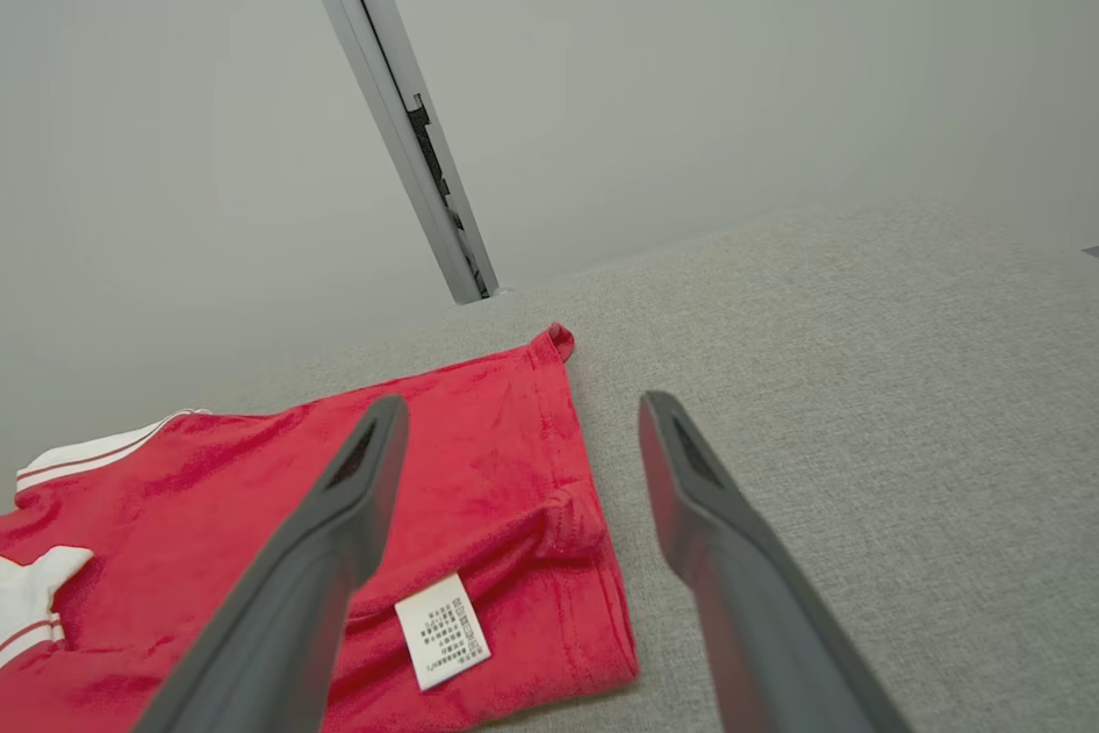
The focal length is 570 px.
If the camera were level and pointing due south, would the garment @ <167, 496> be toward the east or west?
East
The garment @ <167, 496> sits toward which compass direction, east or west, if this photo was taken with the camera level and looking south?
East
